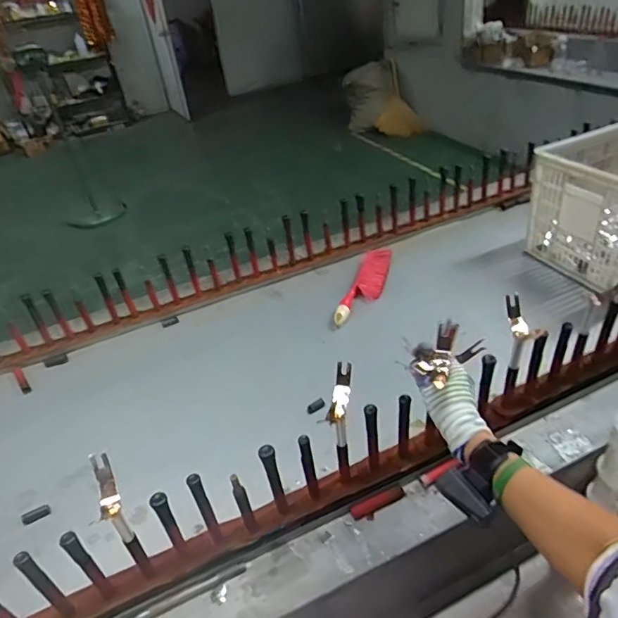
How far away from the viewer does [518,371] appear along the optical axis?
795 millimetres

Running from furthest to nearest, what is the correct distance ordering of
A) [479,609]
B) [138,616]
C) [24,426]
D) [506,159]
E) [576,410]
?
[506,159]
[24,426]
[576,410]
[479,609]
[138,616]

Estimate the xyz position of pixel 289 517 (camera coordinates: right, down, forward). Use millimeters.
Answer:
(-29, 310, 726)

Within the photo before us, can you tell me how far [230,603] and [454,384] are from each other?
419mm

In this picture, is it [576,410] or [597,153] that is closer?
[576,410]

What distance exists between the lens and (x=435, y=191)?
1.388 m

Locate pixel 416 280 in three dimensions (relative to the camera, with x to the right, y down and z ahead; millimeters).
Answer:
(268, -71, 1219)

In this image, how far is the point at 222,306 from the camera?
122.0 cm

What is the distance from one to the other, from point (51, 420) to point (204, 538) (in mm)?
539

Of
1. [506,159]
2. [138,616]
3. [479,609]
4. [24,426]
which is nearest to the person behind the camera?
[138,616]

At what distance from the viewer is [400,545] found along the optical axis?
0.694 metres

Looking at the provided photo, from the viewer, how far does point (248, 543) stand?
703 mm

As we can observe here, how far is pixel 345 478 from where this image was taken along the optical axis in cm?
74.7

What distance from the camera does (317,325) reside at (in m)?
1.131

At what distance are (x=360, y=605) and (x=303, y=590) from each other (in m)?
0.167

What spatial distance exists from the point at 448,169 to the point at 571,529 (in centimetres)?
110.2

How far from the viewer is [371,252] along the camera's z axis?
1.263m

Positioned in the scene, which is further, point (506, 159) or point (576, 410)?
point (506, 159)

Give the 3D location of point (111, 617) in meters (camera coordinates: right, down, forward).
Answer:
(-0.263, 0.410, 0.649)

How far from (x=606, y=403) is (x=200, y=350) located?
2.748ft

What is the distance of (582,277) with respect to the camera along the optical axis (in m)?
1.103

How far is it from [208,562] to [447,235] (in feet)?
3.047

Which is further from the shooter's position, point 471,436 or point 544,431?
point 544,431
